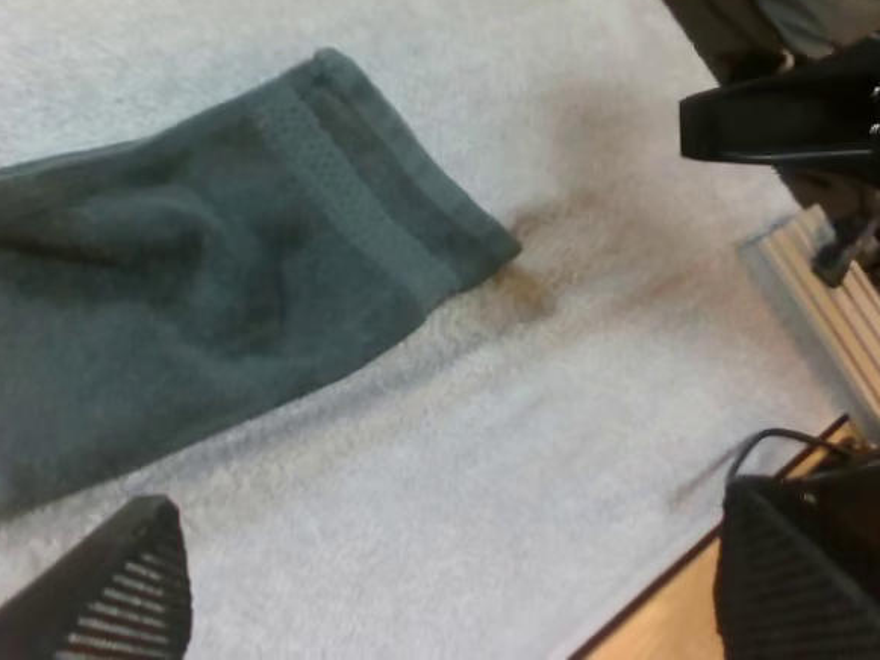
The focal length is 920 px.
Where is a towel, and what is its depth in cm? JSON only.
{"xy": [124, 300], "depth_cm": 39.6}
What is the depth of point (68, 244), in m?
0.392
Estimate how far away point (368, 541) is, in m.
0.408
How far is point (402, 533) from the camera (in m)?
0.416
